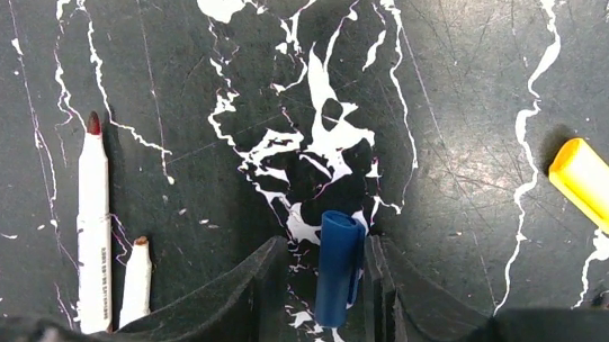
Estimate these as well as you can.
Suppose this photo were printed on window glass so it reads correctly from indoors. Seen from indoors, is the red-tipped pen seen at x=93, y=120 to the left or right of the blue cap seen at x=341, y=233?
left
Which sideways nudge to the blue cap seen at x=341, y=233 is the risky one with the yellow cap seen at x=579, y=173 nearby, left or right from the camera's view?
right
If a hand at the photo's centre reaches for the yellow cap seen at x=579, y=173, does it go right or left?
right
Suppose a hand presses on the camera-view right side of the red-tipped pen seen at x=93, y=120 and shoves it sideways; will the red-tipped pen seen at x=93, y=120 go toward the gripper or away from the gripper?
away from the gripper
